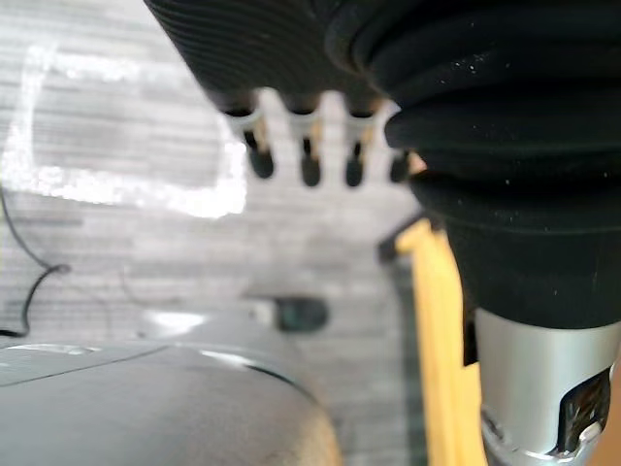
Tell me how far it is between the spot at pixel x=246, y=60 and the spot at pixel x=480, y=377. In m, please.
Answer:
roughly 0.111 metres
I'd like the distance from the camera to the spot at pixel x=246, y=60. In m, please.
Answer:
roughly 0.083 metres
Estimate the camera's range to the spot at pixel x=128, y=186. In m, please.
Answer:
roughly 0.538 metres
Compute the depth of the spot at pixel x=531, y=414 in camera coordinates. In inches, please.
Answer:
roughly 2.7 inches
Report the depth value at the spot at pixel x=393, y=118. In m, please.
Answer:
roughly 0.069 metres
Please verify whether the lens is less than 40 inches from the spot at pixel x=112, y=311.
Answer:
yes
